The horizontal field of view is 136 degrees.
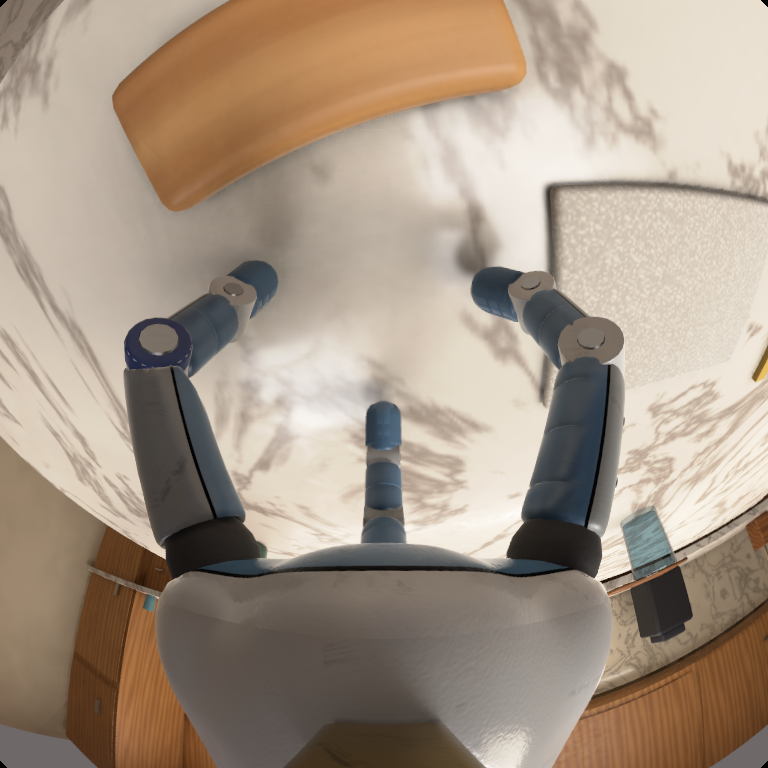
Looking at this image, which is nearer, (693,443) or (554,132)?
(554,132)

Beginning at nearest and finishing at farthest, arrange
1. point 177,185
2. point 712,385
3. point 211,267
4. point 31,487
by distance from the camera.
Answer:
1. point 177,185
2. point 211,267
3. point 712,385
4. point 31,487

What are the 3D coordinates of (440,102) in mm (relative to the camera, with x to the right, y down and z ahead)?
(20, -98, 82)

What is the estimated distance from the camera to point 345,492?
0.856 feet

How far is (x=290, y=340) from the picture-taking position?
6.08 inches

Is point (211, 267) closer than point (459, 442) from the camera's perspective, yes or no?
Yes

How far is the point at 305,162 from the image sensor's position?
3.84 inches

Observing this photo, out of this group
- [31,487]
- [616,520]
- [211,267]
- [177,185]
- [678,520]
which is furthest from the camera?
[31,487]

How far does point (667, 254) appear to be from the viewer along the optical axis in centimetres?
10.5

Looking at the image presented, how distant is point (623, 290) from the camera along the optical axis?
0.122 meters

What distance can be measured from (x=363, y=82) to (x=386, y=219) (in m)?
0.057

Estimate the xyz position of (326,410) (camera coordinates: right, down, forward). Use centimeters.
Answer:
(-3.4, 1.6, 18.9)

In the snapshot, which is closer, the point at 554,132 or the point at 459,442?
the point at 554,132

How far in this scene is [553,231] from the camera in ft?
0.361

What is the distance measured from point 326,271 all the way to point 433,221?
49mm

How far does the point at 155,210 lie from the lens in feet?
0.337

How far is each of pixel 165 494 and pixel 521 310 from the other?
0.106 metres

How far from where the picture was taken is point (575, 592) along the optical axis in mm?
34

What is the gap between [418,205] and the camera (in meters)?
0.110

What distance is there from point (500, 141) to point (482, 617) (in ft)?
0.439

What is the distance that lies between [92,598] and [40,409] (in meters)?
3.011

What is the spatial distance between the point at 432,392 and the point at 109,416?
0.255 meters

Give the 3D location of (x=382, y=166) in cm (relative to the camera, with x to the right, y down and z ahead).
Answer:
(-0.1, -7.9, 10.0)
